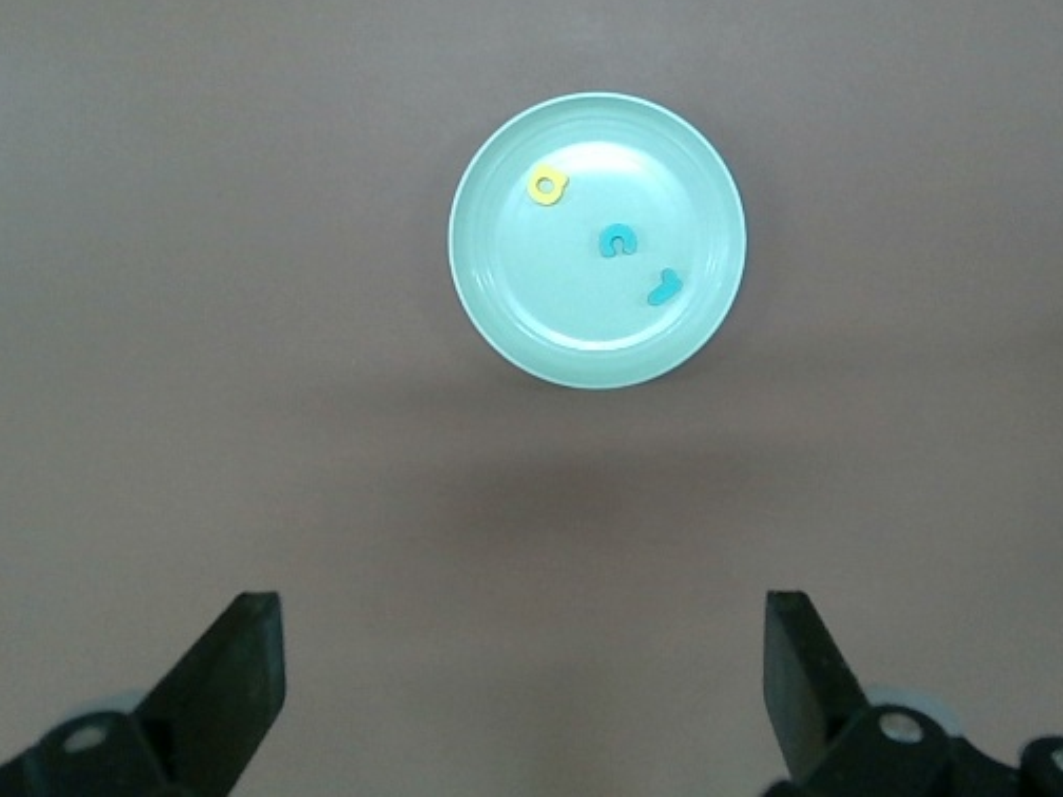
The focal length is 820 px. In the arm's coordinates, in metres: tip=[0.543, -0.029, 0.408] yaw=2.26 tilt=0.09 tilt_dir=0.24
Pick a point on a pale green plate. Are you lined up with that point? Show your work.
Pale green plate: at (511, 315)
Going straight down, the gripper lands at: (585, 293)
Error right in the picture ≈ -0.051 m
Error up in the picture ≈ -0.013 m
Picture right, in the arm's axes = (cos(yaw), sin(yaw)) = (cos(2.26), sin(2.26)) = (-0.636, 0.772)
Picture up, in the arm's axes = (-sin(yaw), cos(yaw)) = (-0.772, -0.636)
Move = error right × picture right + error up × picture up = -0.051 × (-0.636, 0.772) + (-0.013) × (-0.772, -0.636) = (0.042, -0.031) m
Target = tip + move = (0.543, -0.029) + (0.042, -0.031) = (0.585, -0.060) m
Distance to move = √(0.042² + (-0.031)²) = 0.052 m
Lined up (within 0.02 m)? 0.052 ≥ 0.02, so no
